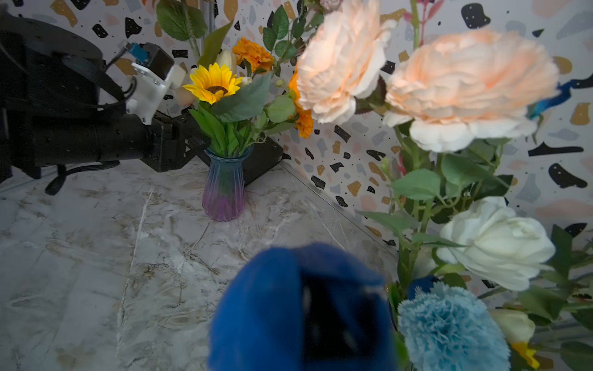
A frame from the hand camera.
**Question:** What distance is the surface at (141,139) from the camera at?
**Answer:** 27.1 cm, roughly.

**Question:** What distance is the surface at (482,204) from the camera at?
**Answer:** 18.9 cm, roughly.

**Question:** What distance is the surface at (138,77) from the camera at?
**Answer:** 26.2 cm, roughly.

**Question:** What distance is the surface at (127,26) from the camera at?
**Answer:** 51.7 cm, roughly.

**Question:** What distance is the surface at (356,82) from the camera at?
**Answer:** 12.5 cm, roughly.

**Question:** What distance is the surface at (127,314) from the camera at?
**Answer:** 37.8 cm, roughly.

